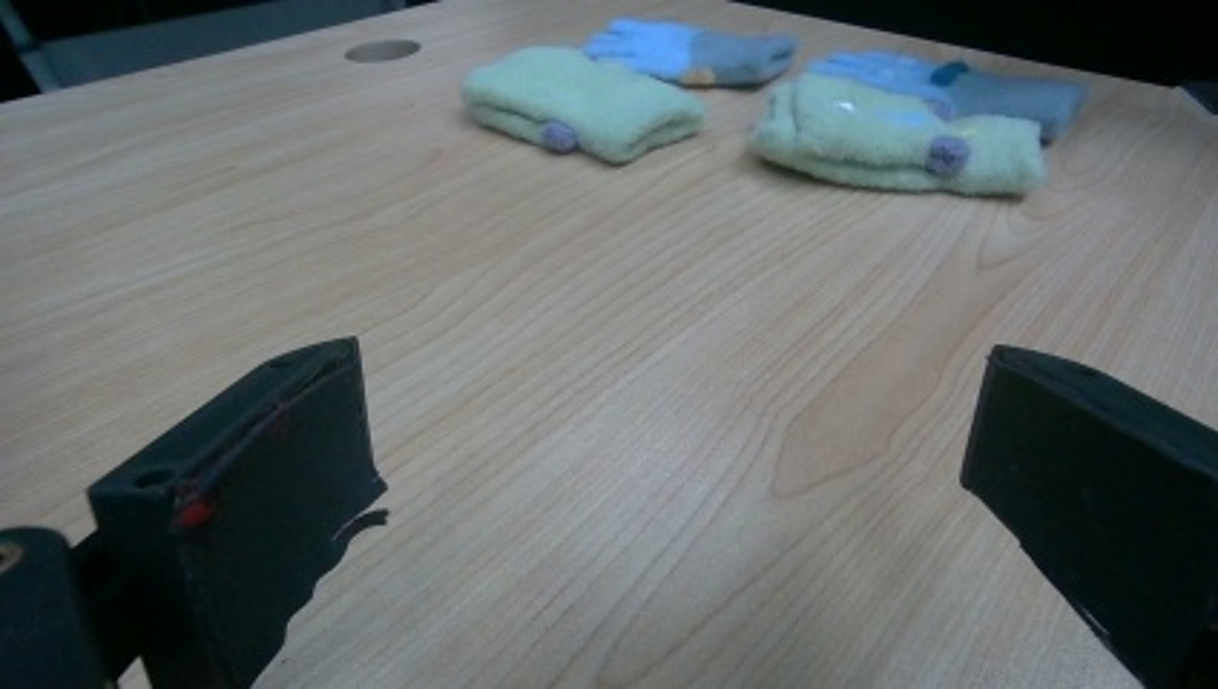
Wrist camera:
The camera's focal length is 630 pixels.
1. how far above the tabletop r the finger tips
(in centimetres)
I'd estimate 4.5 centimeters.
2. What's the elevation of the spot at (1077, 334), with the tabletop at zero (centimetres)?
Its height is 0.0 centimeters.
